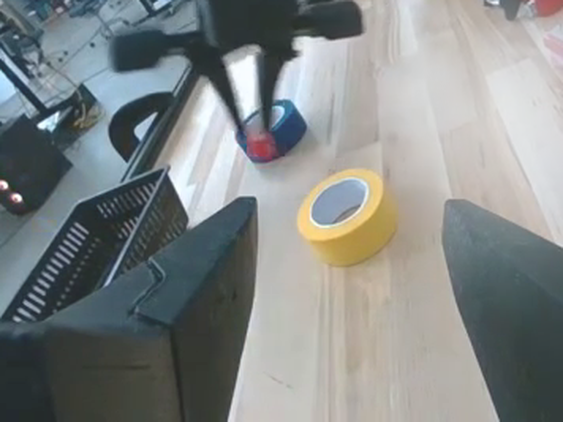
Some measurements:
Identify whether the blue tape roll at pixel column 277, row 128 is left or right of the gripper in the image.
Left.
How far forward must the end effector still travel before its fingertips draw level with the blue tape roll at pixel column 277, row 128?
0.327 metres.
